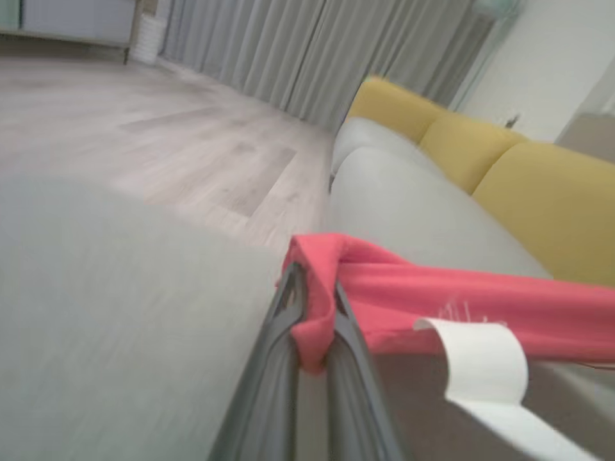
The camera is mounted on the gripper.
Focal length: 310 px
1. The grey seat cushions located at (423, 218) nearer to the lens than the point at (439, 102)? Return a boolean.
true
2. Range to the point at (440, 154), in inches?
Somewhere near 78.7 inches.
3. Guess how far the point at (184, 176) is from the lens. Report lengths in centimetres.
Around 122.0 centimetres.
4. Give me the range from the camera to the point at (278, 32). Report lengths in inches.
I'd say 121.2 inches.
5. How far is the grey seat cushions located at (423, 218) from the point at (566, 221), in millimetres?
Somewhere around 528 millimetres.
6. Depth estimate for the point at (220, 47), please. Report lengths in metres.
The camera is 3.182 metres from the point at (220, 47).
